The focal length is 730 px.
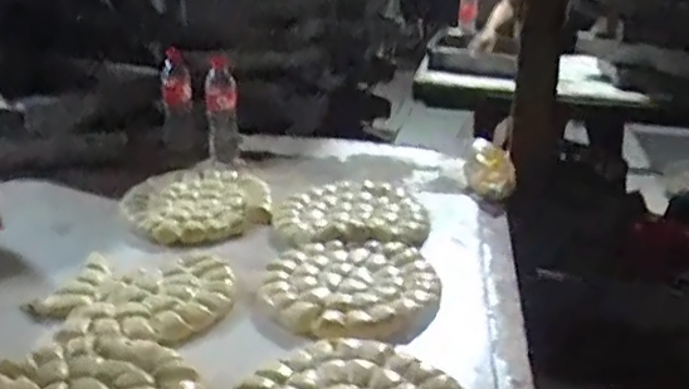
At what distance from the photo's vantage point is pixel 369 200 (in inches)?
53.83

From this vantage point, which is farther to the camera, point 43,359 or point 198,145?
point 198,145

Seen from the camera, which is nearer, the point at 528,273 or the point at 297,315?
the point at 297,315

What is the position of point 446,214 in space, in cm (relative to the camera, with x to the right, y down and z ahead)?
(18.6, 3.7, 133.6)

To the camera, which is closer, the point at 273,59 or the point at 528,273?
the point at 273,59

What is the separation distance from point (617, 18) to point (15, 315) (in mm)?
1859

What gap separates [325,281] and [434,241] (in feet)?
0.75

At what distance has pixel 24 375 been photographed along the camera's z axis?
856 millimetres

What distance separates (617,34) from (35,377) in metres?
2.00

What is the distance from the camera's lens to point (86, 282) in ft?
3.56

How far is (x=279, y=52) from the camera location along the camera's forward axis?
1.75 meters

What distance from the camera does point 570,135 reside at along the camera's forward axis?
2723mm

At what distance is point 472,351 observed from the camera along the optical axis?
0.96m

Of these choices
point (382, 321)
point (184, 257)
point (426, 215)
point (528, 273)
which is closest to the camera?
point (382, 321)

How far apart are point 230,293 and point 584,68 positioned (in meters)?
1.76

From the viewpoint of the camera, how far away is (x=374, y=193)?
1.39 metres

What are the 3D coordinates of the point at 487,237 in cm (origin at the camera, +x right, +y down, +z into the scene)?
(24.7, 7.4, 127.2)

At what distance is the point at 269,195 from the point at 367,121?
1473 millimetres

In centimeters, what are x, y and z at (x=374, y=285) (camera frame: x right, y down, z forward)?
(4.4, 13.4, 108.7)

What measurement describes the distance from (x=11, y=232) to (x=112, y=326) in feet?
1.33

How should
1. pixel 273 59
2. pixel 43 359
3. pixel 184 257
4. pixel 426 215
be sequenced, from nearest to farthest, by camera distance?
pixel 43 359, pixel 184 257, pixel 426 215, pixel 273 59

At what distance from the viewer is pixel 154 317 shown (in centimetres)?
98.9

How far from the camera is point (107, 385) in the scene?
83.5cm
